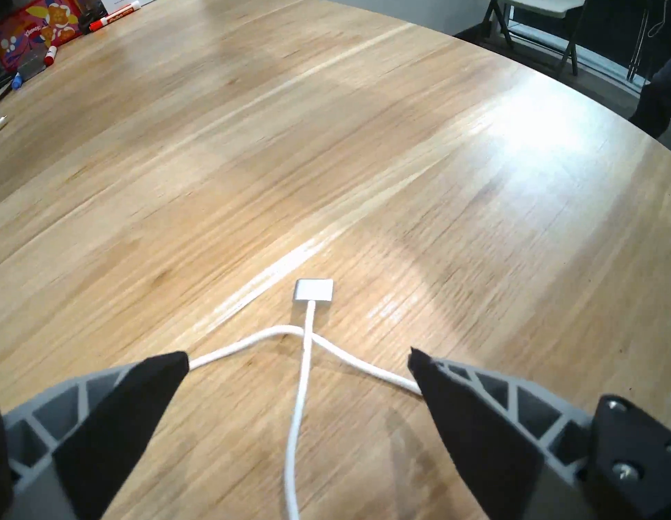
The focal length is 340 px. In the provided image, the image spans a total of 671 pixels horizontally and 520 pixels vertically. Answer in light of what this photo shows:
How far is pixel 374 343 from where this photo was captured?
0.495 feet

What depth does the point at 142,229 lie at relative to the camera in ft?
0.678

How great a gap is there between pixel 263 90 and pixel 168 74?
14.7 cm

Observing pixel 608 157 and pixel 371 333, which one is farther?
pixel 608 157

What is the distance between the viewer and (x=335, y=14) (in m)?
0.386

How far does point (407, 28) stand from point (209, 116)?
0.232 metres

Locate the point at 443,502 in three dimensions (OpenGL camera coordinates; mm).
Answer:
(41, -88, -113)

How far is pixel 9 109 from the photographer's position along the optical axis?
0.402 meters

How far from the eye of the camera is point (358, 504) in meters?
0.115

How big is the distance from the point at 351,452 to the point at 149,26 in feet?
2.233

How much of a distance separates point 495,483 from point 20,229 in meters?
0.341

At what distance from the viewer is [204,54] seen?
0.365 m

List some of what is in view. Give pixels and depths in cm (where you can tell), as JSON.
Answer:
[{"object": "tissue box", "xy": [35, 32], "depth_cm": 52.2}, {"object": "charging cable", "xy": [300, 401]}]

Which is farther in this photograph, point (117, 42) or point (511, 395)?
point (117, 42)

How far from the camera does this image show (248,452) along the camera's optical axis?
128 mm

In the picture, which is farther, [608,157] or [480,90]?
[480,90]

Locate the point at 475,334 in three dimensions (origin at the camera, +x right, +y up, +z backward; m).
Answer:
(0.062, -0.033, -0.150)

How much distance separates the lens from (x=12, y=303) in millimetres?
182
